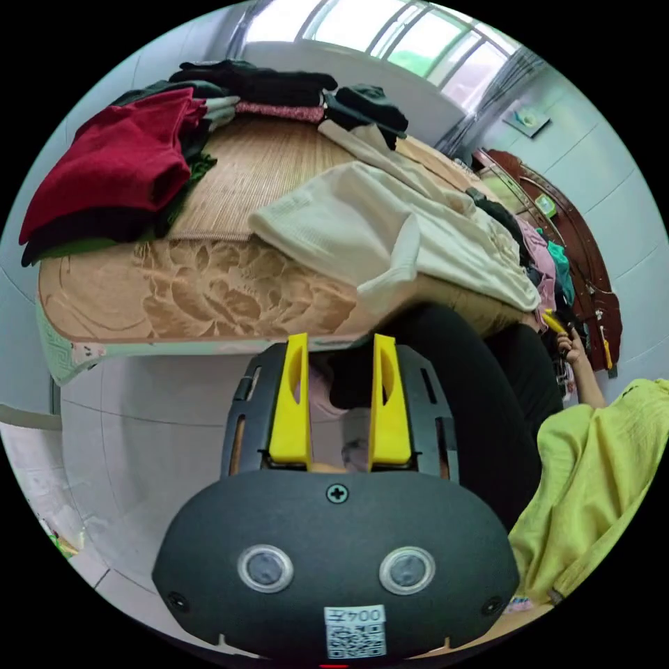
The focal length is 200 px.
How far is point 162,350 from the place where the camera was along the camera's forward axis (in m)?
0.247

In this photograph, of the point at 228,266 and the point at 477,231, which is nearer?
the point at 228,266

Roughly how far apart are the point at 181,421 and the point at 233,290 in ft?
1.765

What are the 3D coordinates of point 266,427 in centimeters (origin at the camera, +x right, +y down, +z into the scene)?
(-2.8, 3.3, 6.9)

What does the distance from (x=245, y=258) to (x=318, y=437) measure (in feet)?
1.827

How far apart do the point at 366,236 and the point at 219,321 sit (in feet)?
0.761

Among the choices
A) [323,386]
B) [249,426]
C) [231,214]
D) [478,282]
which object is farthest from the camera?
[323,386]

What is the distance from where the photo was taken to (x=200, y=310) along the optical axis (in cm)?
21.8

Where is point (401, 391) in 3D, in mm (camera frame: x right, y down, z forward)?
(28, 23, 83)

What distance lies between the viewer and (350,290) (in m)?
0.260

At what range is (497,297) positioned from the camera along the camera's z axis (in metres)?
0.372

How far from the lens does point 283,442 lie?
65mm

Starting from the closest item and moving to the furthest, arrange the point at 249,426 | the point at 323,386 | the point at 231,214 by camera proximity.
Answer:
the point at 249,426 → the point at 231,214 → the point at 323,386

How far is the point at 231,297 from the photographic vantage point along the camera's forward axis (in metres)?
0.220

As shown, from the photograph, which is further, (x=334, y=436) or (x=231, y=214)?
(x=334, y=436)

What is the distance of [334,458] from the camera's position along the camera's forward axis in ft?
1.901

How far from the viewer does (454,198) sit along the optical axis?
40.0cm

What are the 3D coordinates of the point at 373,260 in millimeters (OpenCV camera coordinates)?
(46, -108, 249)

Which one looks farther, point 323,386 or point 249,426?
point 323,386

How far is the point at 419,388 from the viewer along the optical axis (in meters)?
0.085

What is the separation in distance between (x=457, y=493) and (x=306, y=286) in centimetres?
24.3

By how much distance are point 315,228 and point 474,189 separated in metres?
1.180

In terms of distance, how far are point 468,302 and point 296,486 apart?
424 millimetres
